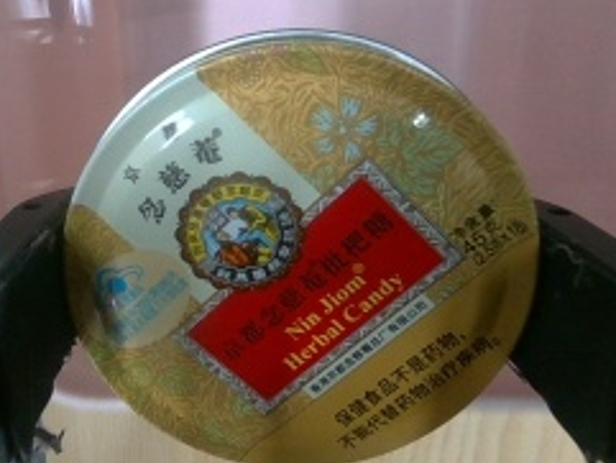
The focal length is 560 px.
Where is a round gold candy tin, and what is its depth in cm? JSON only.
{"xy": [302, 234], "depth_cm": 8.0}
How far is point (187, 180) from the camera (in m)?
0.079
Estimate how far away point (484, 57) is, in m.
0.223
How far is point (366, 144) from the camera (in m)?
0.076
